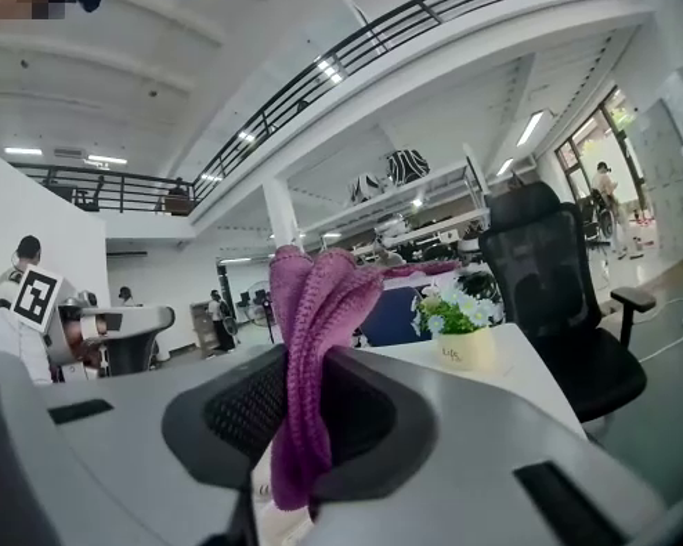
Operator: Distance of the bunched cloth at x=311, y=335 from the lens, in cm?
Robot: Looks like 9.7 cm.
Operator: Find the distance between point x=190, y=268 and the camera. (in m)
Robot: It's 4.227 m away.
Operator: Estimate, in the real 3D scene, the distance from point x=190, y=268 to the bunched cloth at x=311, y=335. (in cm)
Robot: Approximately 546.6 cm.
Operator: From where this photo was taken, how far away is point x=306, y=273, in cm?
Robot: The camera is 10.2 cm from point x=306, y=273.
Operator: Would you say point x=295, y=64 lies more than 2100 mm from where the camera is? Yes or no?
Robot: Yes
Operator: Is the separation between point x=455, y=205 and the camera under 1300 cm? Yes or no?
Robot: Yes
